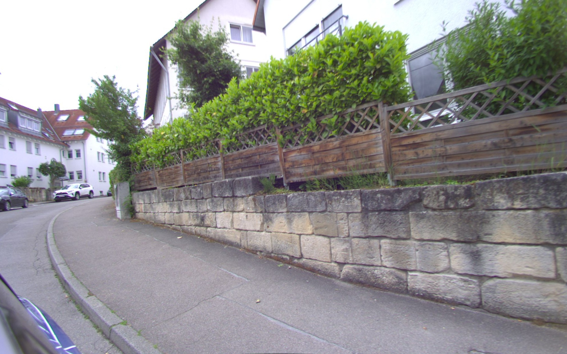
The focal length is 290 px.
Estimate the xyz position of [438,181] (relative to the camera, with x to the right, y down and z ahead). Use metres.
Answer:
(1.76, 0.06, 3.25)

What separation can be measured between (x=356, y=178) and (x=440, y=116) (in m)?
1.55

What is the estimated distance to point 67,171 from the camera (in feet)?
125

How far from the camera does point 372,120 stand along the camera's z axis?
375 centimetres

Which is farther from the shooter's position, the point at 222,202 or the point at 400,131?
the point at 222,202

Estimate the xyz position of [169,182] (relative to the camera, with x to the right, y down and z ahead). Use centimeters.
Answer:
(-297, 16, 798)

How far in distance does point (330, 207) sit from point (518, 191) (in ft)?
5.79

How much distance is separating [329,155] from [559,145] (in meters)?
2.38

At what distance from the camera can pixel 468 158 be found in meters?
3.08

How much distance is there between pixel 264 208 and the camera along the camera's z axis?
4467 mm

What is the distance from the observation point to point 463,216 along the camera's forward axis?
8.84ft

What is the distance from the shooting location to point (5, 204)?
58.2 feet

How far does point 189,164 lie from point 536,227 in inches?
250

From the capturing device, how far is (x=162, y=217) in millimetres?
7456

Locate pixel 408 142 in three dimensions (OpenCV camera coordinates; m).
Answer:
(1.53, -0.39, 3.48)

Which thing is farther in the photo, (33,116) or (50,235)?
(33,116)

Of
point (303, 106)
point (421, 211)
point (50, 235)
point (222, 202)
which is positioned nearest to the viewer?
point (421, 211)

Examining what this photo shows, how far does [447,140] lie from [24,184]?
117 ft

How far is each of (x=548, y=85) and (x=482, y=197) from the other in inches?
48.1

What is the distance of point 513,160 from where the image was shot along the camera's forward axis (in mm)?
2849

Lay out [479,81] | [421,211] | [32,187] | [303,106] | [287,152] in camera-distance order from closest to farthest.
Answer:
1. [421,211]
2. [479,81]
3. [303,106]
4. [287,152]
5. [32,187]

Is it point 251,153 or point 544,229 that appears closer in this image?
point 544,229

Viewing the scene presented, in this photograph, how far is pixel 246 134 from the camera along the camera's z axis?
5524mm
